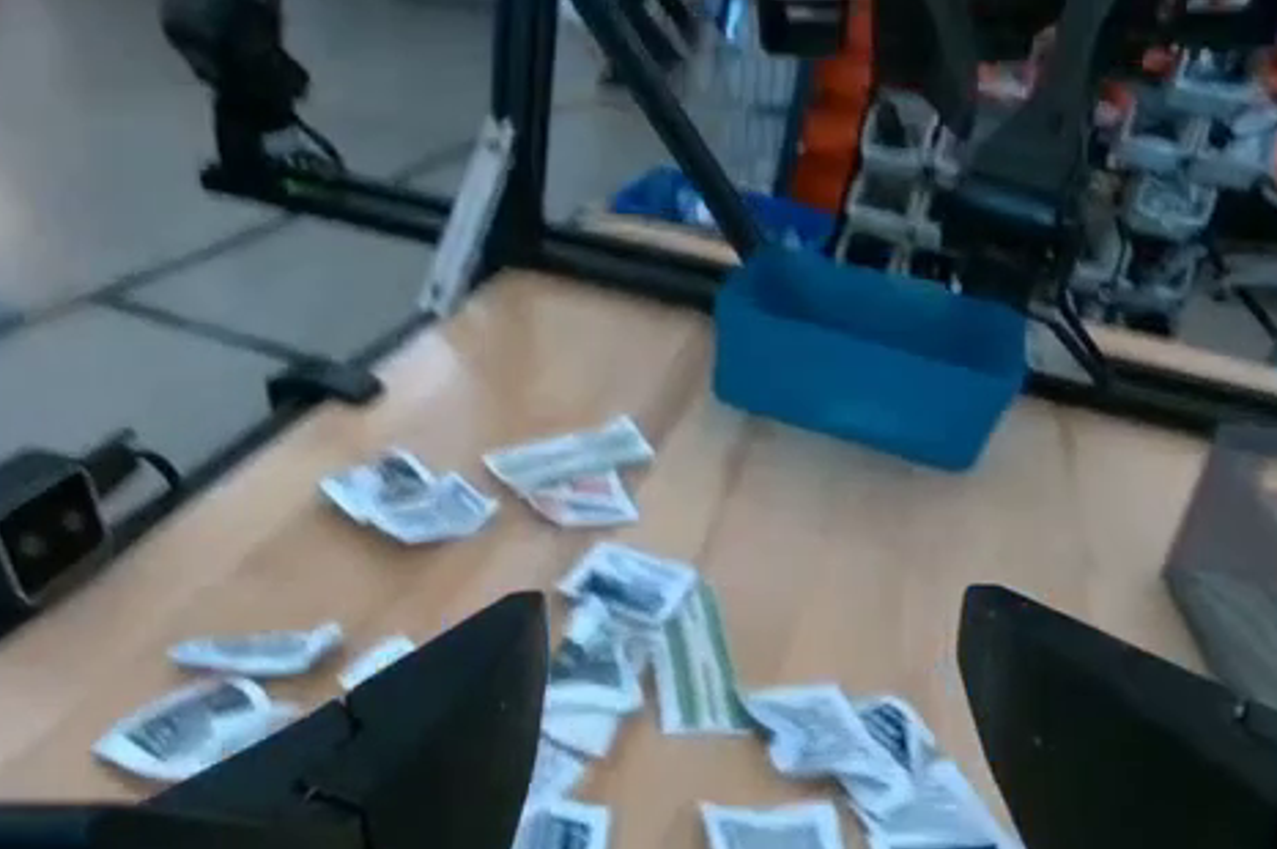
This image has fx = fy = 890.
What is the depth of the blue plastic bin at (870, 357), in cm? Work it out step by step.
Physical size ≈ 17.4 cm
Edge pixels: (717, 311), (1011, 398)
Apparent size = √((1011 − 717)² + (398 − 311)²) = 307 px
Depth = focal length × physical size ÷ apparent size = 890 × 17.4 ÷ 307 = 50.4 cm
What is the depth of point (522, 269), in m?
0.692
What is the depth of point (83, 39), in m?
4.162
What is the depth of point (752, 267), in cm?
58.8
